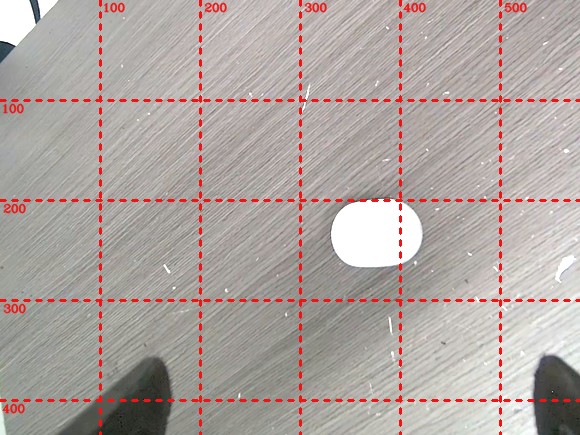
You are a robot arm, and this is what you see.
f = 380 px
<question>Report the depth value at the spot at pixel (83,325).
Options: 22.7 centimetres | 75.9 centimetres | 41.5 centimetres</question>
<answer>41.5 centimetres</answer>
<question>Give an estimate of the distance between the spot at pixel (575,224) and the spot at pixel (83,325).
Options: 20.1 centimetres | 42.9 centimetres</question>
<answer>42.9 centimetres</answer>
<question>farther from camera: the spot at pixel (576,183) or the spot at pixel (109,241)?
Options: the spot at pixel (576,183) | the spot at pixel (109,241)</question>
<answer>the spot at pixel (109,241)</answer>
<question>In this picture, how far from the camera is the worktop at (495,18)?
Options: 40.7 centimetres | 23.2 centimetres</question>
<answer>23.2 centimetres</answer>
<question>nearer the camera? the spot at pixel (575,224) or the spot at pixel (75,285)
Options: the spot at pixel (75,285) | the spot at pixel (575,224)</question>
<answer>the spot at pixel (575,224)</answer>
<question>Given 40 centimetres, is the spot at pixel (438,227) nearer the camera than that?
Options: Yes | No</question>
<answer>Yes</answer>
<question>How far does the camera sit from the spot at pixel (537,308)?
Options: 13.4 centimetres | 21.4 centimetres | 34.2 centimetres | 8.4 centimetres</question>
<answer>21.4 centimetres</answer>
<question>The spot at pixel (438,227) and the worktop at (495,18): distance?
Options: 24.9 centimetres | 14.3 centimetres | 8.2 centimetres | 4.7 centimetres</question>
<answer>14.3 centimetres</answer>
